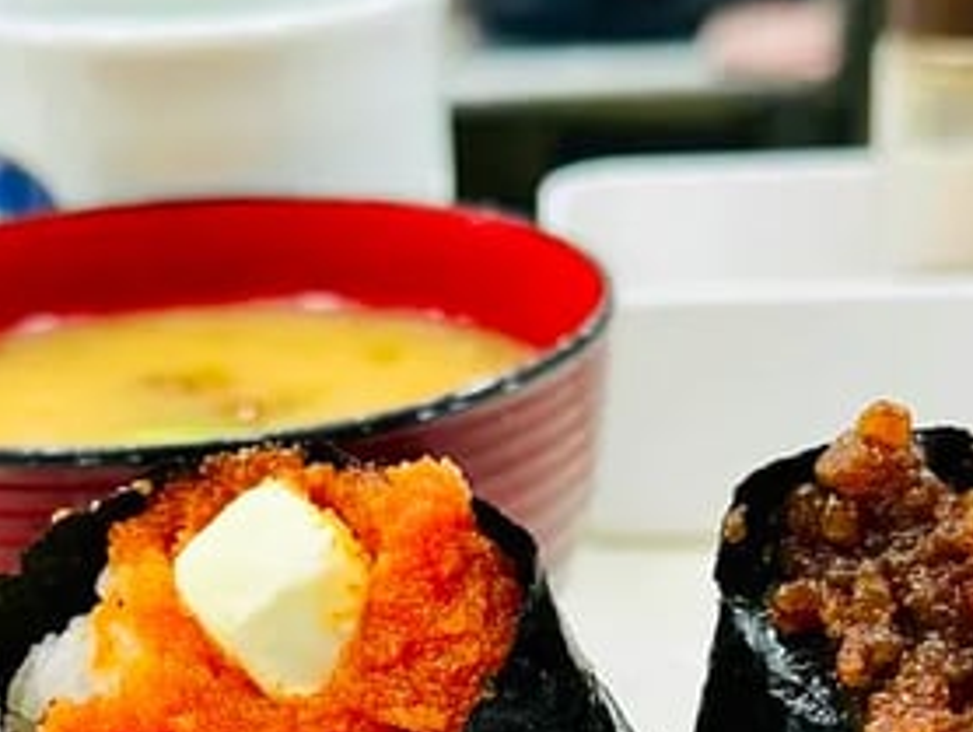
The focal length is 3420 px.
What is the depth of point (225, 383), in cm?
43.5
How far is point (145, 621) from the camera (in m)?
0.327
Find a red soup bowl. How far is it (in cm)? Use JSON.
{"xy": [110, 260], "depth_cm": 45.5}
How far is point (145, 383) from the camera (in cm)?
43.6
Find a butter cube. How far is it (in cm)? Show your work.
Location: (274, 586)
Edge pixels: (243, 495), (313, 688)
Apparent span = √((313 - 243)² + (688 - 495)²) = 205 px
Physical span ≈ 1.9 cm
Depth = focal length × physical span / apparent span = 3420 × 1.9 / 205 = 31.7 cm
